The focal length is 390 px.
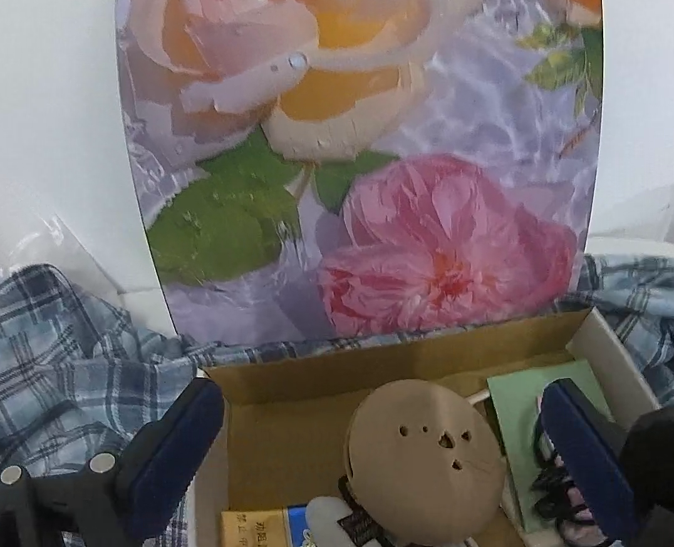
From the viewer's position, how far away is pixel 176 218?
220 millimetres

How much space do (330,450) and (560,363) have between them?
15.7 cm

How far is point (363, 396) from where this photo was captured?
21.4 cm

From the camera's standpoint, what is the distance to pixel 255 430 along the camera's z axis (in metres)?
0.203

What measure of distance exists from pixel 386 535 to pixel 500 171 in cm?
20.0

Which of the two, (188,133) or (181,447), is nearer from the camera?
(181,447)

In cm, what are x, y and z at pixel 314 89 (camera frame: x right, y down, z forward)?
(-1.4, -9.7, 18.8)

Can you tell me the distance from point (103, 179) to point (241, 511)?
243mm

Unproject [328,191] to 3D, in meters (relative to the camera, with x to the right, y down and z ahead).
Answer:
(-0.005, -0.046, 0.214)

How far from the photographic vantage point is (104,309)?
0.262m

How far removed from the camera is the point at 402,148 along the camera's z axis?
203 millimetres

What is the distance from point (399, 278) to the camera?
9.42 inches

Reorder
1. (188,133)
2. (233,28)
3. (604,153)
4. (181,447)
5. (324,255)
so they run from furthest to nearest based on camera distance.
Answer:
(604,153), (324,255), (188,133), (233,28), (181,447)

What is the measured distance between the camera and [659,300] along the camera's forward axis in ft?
0.683

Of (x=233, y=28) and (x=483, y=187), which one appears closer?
(x=233, y=28)

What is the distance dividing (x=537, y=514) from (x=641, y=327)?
0.160 m

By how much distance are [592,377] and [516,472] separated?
8.7cm

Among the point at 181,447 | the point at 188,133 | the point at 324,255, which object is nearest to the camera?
the point at 181,447

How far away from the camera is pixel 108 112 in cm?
21.7

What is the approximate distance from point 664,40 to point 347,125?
0.294 metres

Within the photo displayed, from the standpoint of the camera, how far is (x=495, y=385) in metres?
0.198

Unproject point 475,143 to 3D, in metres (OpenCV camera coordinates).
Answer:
(0.077, -0.075, 0.200)

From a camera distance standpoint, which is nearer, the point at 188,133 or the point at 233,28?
the point at 233,28
